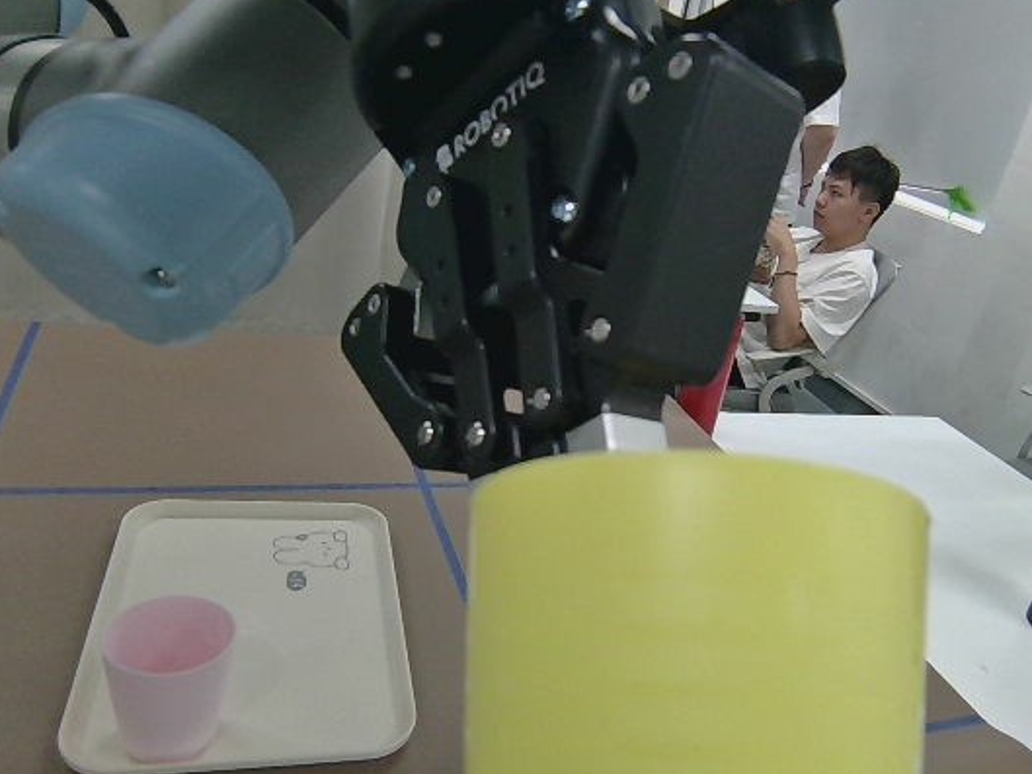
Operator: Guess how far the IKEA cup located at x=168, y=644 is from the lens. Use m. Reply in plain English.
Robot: The range from the camera to the IKEA cup located at x=168, y=644 is 0.582 m.
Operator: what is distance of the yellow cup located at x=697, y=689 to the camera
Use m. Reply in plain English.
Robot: The yellow cup located at x=697, y=689 appears at a camera distance of 0.112 m.
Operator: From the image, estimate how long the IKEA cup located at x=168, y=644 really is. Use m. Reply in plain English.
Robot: A ruler laid along the IKEA cup located at x=168, y=644 would read about 0.101 m.
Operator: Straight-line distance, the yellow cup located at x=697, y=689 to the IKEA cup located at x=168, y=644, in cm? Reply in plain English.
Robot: The real-world distance between the yellow cup located at x=697, y=689 and the IKEA cup located at x=168, y=644 is approximately 56.4 cm.
